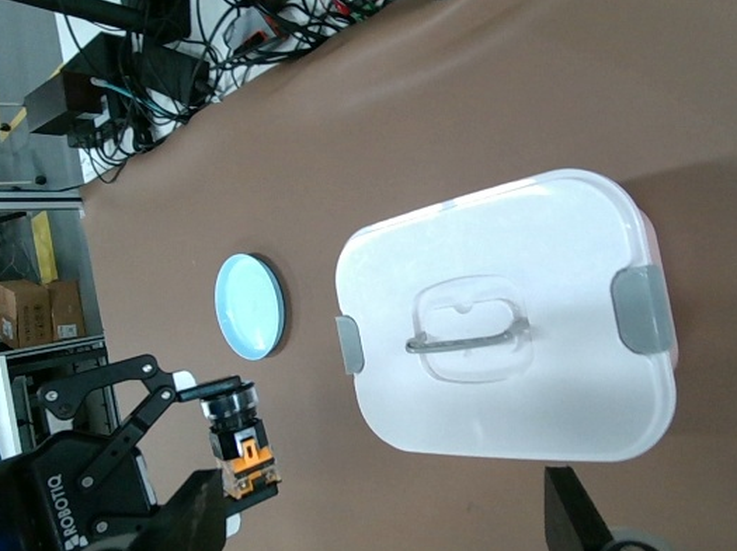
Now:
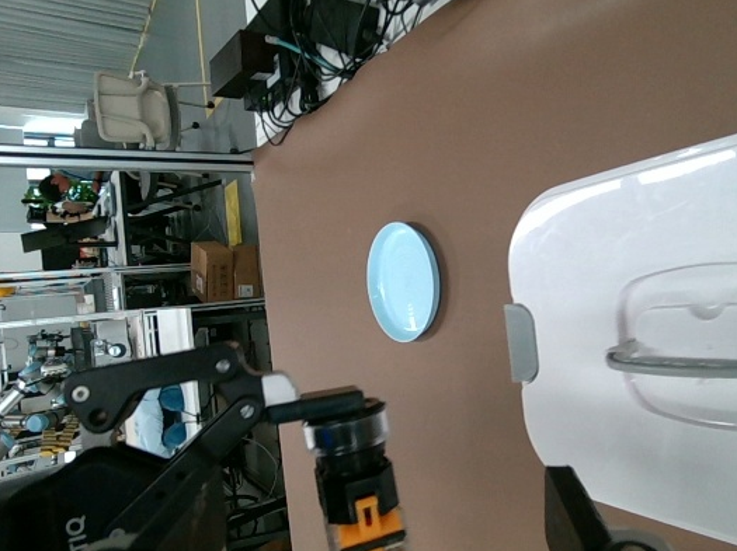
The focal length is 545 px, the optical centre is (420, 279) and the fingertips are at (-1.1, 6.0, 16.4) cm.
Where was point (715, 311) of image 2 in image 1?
[468, 308]
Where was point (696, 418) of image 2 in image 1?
[464, 379]
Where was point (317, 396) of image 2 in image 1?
[209, 382]
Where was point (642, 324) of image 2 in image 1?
[428, 321]
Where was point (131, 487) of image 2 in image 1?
[91, 451]
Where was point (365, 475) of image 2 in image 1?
[245, 427]
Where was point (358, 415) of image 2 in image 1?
[237, 390]
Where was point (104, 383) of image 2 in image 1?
[68, 387]
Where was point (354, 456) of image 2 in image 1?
[237, 415]
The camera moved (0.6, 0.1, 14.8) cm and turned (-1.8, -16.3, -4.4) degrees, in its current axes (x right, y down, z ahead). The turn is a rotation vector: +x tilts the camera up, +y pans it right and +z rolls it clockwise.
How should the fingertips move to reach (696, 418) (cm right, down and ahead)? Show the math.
Same point in image 1: (464, 379)
Lens distortion: small
Corrected for the turn = (464, 379) rotated by (1.8, 16.3, 4.4) degrees = (619, 377)
Disparity in x = 619 - 696 = -77 px
Pixels from centre = 619 - 420 = 199 px
Depth = (focal length × move right - pixels from centre × move ahead) / disparity = (545 × 0.6 - 199 × 14.8) / (-77) = (327 - 2945.2) / (-77) = -2618.2 / (-77) = 34.0 cm
Right of the camera ≈ 17.4 cm
Down from the camera ≈ 8.8 cm
Offset = (right, down, depth) - fingertips = (17.4, 8.8, 34.0) - (-1.1, 6.0, 16.4) = (18.5, 2.8, 17.6) cm
Would closing now pinch that exact spot? no
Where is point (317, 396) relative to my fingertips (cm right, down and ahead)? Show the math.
Same point in image 1: (209, 382)
Lens distortion: small
Corrected for the turn = (209, 382) rotated by (1.8, 16.3, 4.4) degrees = (368, 349)
Disparity in x = 368 - 317 = 51 px
Pixels from centre = 368 - 420 = -52 px
Depth = (focal length × move right - pixels from centre × move ahead) / disparity = (545 × 0.6 - (-52) × 14.8) / 51 = (327 - (-769.6)) / 51 = 1096.6 / 51 = 21.5 cm
Right of the camera = (x - centre x) × depth / focal length = (317 - 420) × 21.5 / 545 = -4.1 cm
Down from the camera = (y - centre y) × depth / focal length = (396 - 279) × 21.5 / 545 = 4.6 cm
Offset = (right, down, depth) - fingertips = (-4.1, 4.6, 21.5) - (-1.1, 6.0, 16.4) = (-3.0, -1.4, 5.1) cm
Would closing now pinch that exact spot? no
